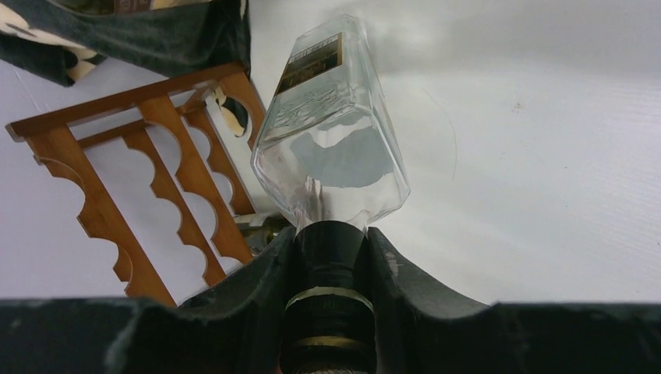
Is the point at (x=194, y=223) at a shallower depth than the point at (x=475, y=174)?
No.
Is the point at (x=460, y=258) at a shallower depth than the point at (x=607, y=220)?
No.
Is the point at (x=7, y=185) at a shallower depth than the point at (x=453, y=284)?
No.
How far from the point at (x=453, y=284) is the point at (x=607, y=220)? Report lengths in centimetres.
17.5
